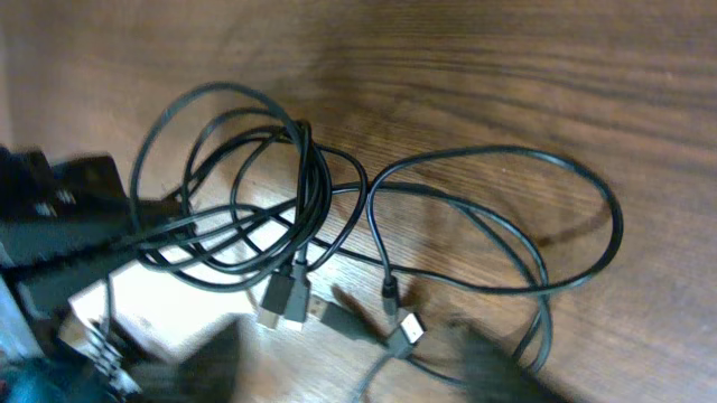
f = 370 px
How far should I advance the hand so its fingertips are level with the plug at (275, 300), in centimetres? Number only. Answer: 5.8
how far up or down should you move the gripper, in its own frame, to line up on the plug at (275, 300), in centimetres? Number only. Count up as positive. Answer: -3.8
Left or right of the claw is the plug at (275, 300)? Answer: left
